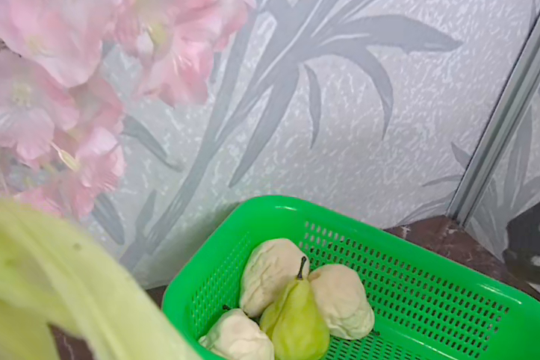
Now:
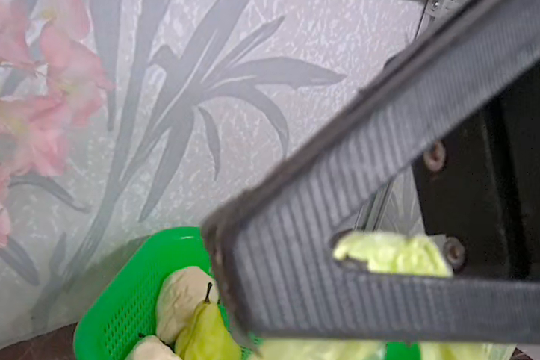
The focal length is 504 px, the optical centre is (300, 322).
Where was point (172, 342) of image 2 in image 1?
[257, 317]
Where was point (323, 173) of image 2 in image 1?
moved
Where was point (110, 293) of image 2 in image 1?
[200, 259]
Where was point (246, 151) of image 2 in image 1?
[347, 119]
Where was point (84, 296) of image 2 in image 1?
[166, 260]
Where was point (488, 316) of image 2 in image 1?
moved
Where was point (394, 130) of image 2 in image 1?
moved
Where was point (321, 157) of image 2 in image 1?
moved
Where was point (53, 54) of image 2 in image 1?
out of view
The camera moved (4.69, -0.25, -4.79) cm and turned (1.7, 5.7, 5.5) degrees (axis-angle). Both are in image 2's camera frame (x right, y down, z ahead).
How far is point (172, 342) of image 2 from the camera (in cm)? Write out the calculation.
In image 1: (257, 317)
Lens distortion: small
Corrected for the turn = (257, 317) rotated by (-1.7, -5.7, -5.5) degrees = (206, 339)
Parallax in x = 206 - 172 = 34 px
Pixels from centre = 206 - 300 = -94 px
Depth = (focal length * move right - pixels from centre * move ahead) / parallax = (504 * 4.69 - (-94) * (-4.79)) / 34 = (2363.76 - 450.26) / 34 = 1913.5 / 34 = 56.3 cm
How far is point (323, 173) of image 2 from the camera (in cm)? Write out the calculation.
In image 1: it moved, so can't triangulate
Depth ~ 7.0 cm
